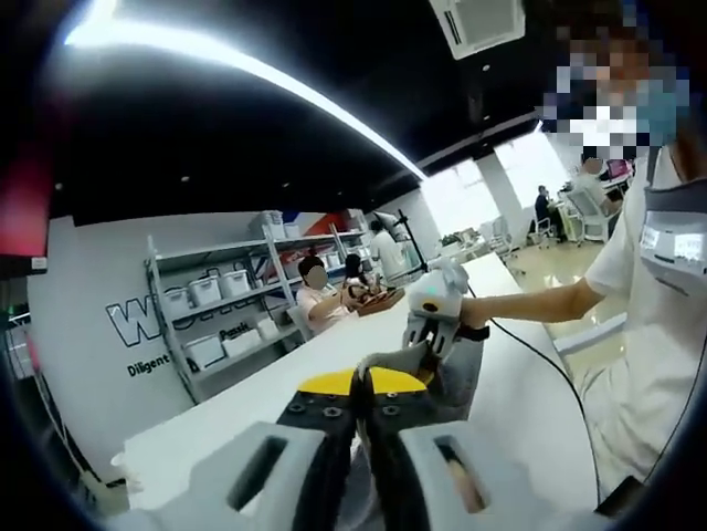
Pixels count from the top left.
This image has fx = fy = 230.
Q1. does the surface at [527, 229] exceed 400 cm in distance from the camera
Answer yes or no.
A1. yes

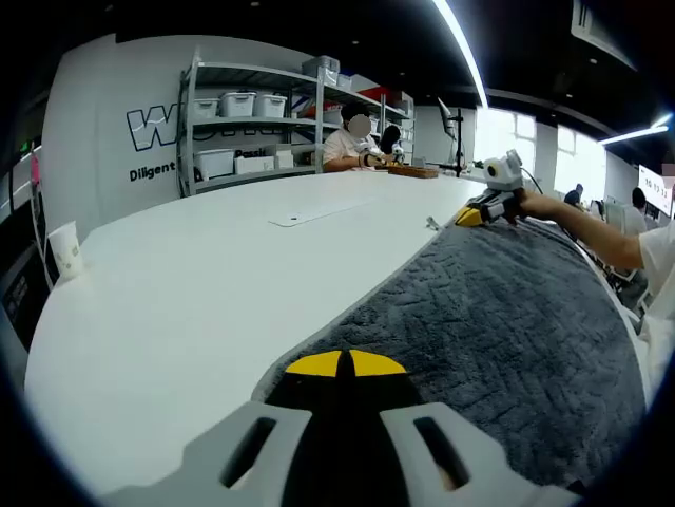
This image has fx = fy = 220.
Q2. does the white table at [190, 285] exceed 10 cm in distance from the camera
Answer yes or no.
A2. yes

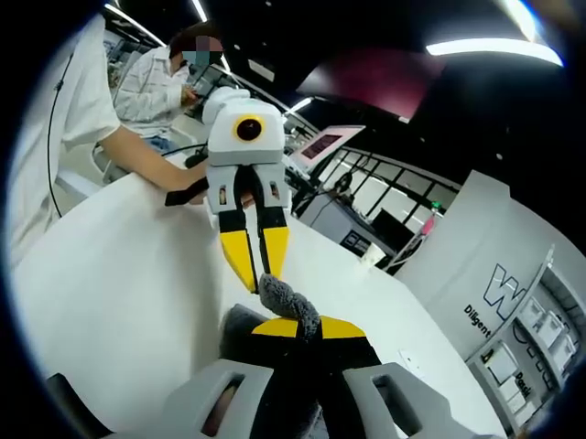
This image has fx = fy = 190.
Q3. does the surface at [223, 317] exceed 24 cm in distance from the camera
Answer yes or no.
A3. no

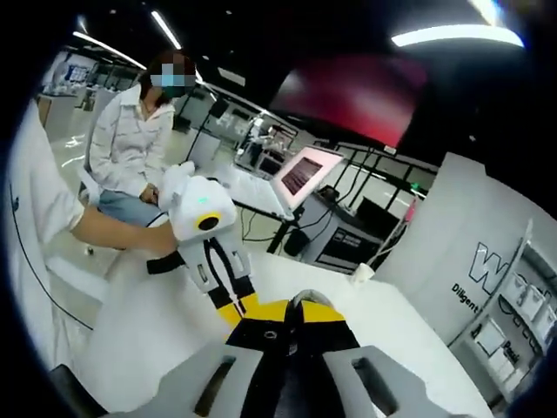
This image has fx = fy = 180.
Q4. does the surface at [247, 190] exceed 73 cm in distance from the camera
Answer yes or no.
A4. no

